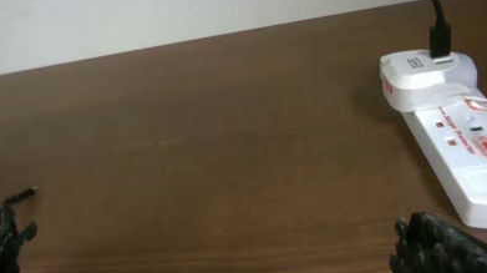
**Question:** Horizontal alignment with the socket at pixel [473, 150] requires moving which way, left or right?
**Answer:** right

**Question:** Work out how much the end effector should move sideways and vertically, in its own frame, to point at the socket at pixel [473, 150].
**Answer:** right by 0.187 metres, then down by 0.096 metres

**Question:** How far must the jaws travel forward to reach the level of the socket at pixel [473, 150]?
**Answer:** 0.174 metres

